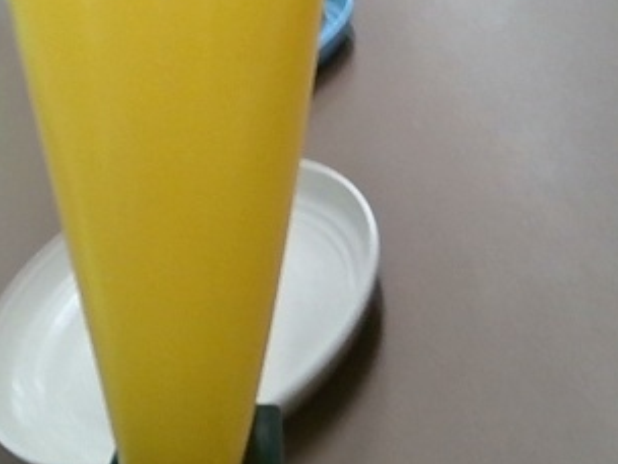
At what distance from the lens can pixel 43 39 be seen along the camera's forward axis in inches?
3.19

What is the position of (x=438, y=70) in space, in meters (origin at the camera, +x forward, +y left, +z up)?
(0.498, -0.081, 0.103)

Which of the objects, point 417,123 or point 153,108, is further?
point 417,123

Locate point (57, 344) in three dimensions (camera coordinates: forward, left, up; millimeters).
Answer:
(385, 124, -55)

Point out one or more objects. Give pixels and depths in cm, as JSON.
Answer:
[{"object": "bottle", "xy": [165, 82], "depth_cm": 8.1}]

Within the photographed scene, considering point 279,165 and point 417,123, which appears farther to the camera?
point 417,123

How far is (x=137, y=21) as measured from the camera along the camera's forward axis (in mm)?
77

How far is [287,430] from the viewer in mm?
312

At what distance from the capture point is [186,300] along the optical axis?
0.098 meters

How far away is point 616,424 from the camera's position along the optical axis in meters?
0.274

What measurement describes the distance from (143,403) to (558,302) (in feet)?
0.810

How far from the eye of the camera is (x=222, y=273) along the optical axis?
0.097m

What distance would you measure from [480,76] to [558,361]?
0.224 metres

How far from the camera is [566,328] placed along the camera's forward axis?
0.311 meters

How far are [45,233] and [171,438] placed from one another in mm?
412

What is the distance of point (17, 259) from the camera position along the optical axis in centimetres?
48.0

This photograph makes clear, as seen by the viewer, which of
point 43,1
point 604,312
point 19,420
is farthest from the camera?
point 19,420
